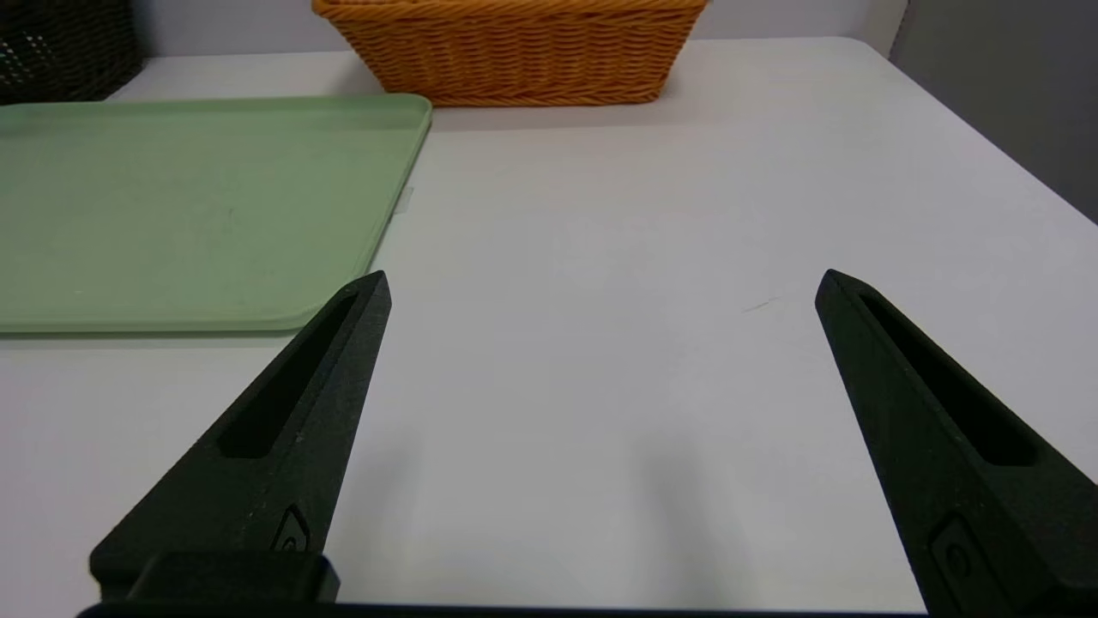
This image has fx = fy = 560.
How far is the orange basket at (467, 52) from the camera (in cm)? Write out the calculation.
True size ≈ 23.9 cm
Edge pixels: (358, 53), (678, 53)
Size in pixels = 678 - 358 = 320 px
Depth = focal length × true size / size in pixels = 560 × 23.9 / 320 = 41.8 cm
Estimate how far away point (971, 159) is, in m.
0.364
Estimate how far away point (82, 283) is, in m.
0.291
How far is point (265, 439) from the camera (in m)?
0.082
